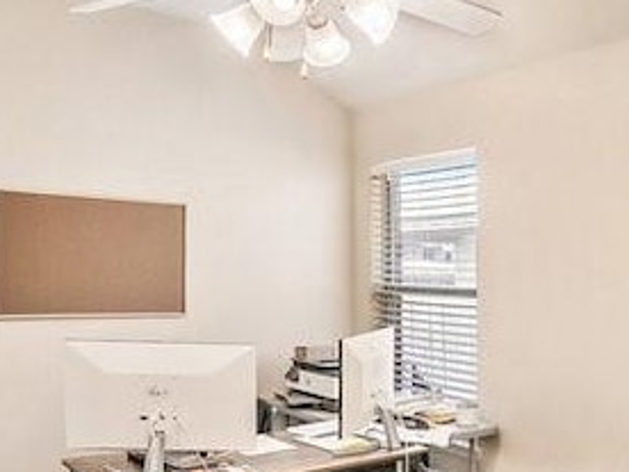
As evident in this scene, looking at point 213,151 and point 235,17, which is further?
point 213,151

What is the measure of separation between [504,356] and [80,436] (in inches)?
72.4

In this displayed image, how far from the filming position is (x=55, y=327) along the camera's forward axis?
359 cm

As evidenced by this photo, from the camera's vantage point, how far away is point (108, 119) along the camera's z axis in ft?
12.2

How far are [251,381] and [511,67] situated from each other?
1.87 metres

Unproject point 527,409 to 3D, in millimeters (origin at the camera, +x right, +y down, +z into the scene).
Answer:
(949, 769, 3255)

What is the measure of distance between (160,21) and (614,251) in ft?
7.98

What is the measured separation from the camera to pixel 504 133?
3426 mm

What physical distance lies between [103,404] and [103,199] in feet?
4.55

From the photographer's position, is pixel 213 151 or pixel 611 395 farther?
pixel 213 151

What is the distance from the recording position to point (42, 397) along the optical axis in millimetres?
3542

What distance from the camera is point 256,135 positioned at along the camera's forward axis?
4.13 metres

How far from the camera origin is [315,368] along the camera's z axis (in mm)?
3730

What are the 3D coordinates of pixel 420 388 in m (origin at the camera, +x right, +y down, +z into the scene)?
(0.58, 0.82, 4.02)

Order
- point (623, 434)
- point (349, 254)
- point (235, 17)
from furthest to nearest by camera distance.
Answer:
1. point (349, 254)
2. point (623, 434)
3. point (235, 17)

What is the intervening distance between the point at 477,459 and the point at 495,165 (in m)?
1.37

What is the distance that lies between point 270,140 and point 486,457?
2.01 meters

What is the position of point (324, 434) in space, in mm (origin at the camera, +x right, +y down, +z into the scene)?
(51, 826, 3138)

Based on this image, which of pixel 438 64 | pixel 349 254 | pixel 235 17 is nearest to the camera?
pixel 235 17

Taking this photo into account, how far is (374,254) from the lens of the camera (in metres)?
4.33

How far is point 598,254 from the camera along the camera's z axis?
117 inches

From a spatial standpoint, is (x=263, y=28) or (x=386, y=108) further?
(x=386, y=108)

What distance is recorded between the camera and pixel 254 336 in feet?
13.4
